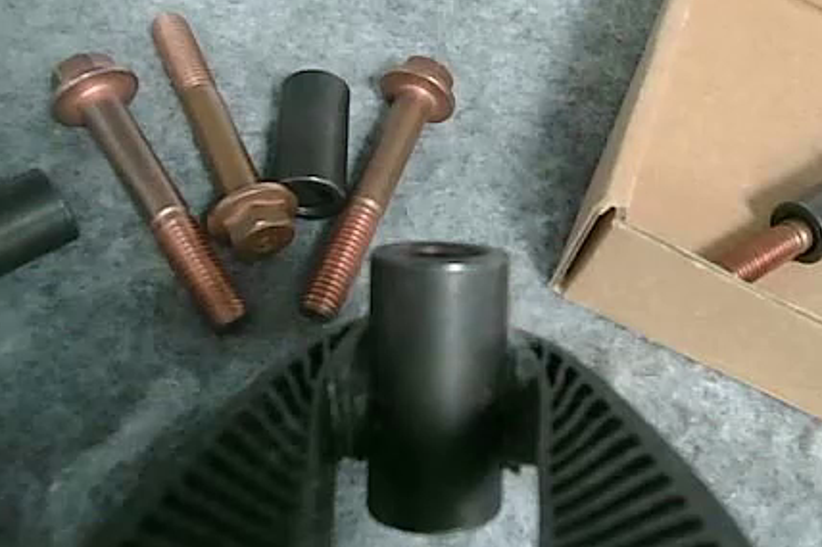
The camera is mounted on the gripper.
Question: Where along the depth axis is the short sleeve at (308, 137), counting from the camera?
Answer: 20.1 centimetres.

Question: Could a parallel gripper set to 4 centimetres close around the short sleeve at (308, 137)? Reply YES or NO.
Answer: YES.

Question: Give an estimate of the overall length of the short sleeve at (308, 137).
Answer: 3.7 centimetres.

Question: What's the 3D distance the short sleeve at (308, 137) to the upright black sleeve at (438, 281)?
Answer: 9.8 centimetres.

